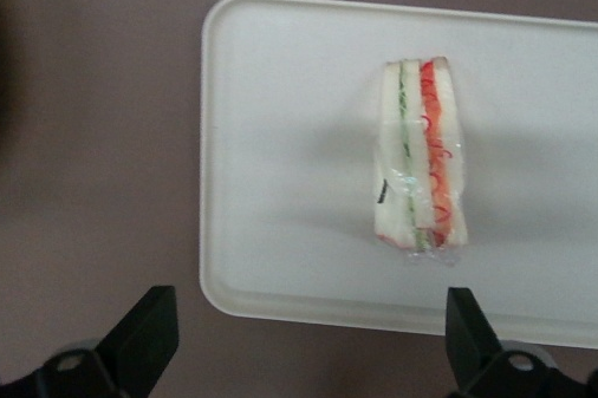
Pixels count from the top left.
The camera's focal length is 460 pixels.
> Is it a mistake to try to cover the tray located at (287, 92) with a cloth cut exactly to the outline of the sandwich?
Yes
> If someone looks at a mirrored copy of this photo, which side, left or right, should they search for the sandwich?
Left
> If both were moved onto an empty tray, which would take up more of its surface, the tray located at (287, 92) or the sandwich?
The tray
